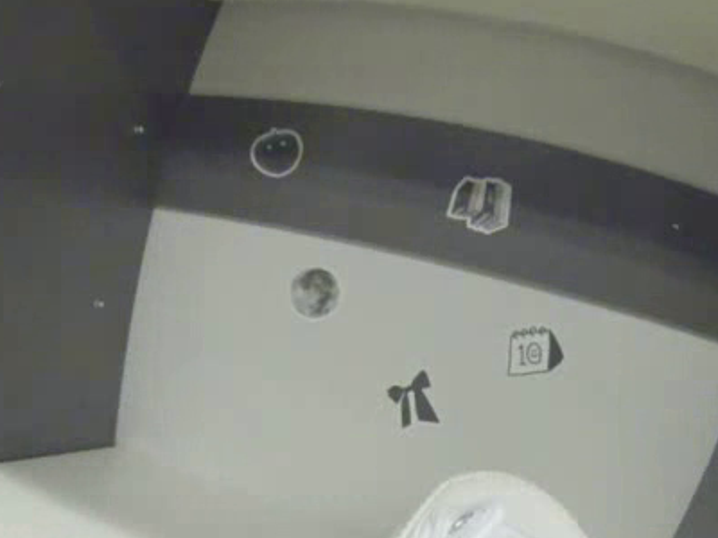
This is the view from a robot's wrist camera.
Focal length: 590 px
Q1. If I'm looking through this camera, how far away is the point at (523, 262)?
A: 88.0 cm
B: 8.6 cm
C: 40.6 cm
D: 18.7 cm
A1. C

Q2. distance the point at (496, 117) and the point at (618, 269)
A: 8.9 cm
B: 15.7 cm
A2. B

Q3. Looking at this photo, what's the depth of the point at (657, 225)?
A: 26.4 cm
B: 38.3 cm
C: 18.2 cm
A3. B

